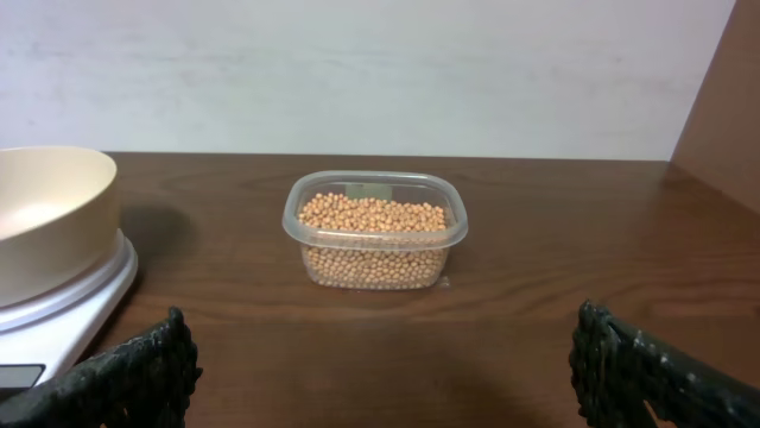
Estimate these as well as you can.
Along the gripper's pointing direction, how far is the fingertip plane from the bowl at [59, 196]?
Roughly 24.7cm ahead of the tips.
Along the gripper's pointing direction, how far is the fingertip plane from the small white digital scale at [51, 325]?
Roughly 14.3cm ahead of the tips.
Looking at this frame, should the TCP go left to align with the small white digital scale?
yes
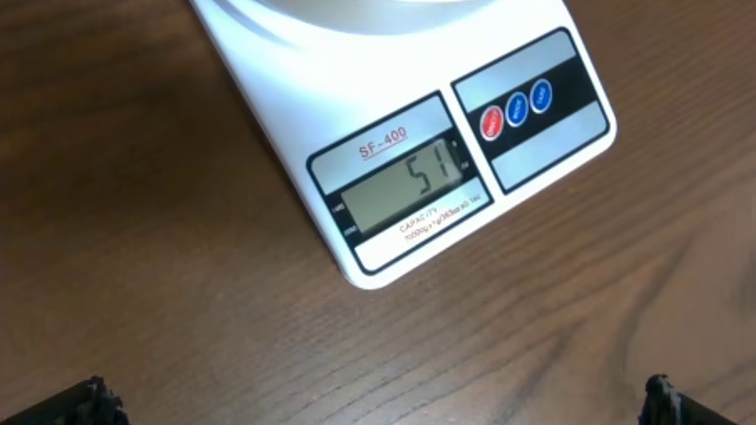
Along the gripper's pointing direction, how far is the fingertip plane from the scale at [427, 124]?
Roughly 15.7cm ahead of the tips.
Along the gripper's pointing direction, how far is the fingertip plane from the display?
Roughly 14.7cm ahead of the tips.
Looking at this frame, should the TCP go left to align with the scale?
no
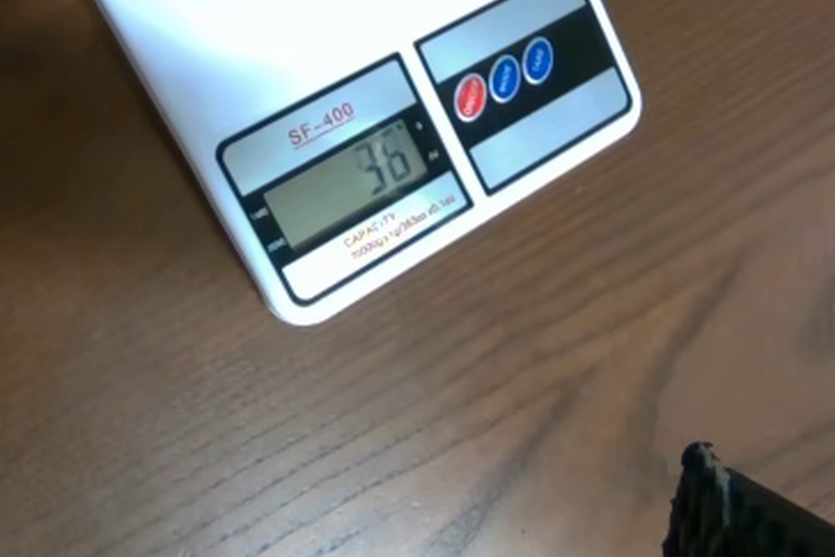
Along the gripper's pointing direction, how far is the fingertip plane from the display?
Roughly 14.6cm ahead of the tips.
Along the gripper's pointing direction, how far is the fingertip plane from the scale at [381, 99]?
Roughly 15.7cm ahead of the tips.
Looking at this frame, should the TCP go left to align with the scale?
no
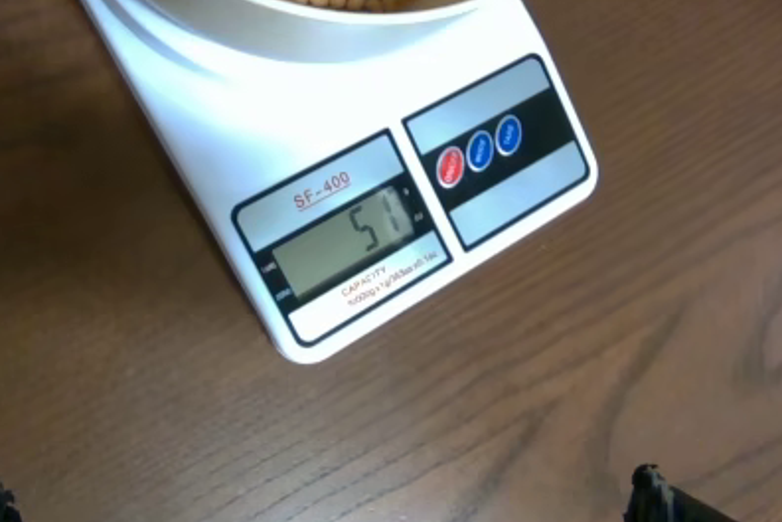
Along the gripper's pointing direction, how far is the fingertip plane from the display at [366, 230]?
Roughly 14.6cm ahead of the tips.
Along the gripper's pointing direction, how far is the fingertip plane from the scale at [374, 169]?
Roughly 15.7cm ahead of the tips.
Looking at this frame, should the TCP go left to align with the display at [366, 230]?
no
